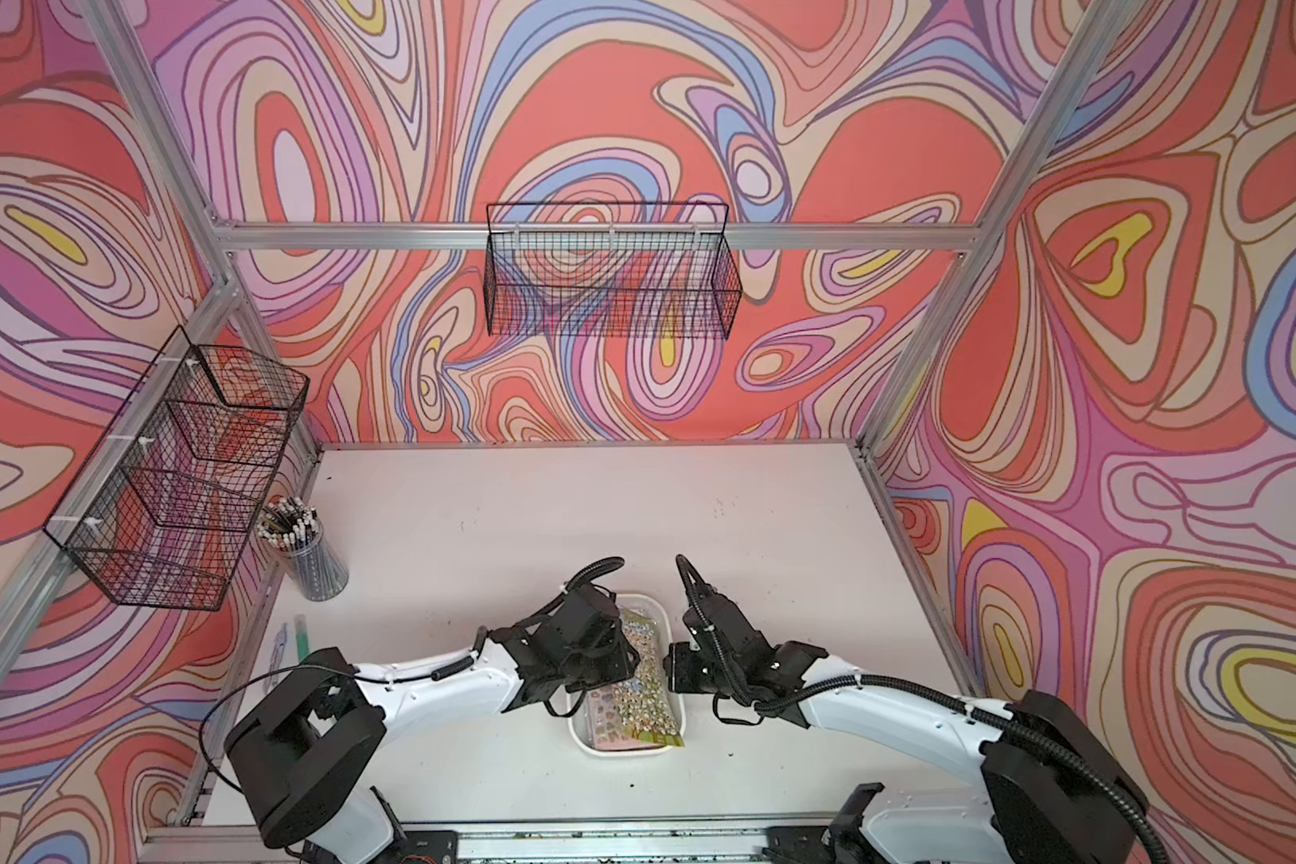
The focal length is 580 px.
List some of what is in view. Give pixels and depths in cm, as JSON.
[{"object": "bundle of pens in cup", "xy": [287, 523], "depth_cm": 90.4}, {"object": "mesh pen cup", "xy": [324, 574], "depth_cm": 96.3}]
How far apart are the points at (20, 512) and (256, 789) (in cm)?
40.9
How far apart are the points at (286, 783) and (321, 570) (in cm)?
55.8
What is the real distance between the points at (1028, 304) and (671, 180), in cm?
54.5
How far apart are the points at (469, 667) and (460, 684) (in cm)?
2.5
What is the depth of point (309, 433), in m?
1.209
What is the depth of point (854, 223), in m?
0.922
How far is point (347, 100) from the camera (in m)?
0.791
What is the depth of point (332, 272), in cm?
97.3
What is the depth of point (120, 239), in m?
0.739
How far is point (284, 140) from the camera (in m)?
0.821
